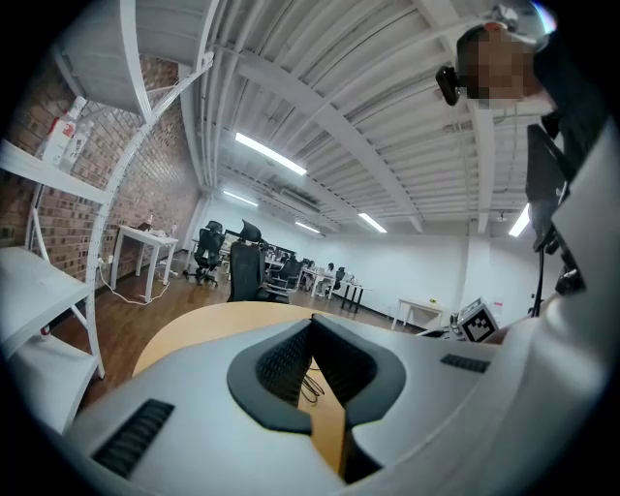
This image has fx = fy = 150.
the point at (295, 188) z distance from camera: 3.71 m
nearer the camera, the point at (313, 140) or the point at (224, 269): The point at (313, 140)
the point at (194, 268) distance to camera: 2.98 m
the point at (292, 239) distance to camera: 5.10 m
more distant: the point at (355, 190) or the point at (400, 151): The point at (355, 190)
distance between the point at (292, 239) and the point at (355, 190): 2.80 m
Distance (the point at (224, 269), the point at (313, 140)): 4.09 m
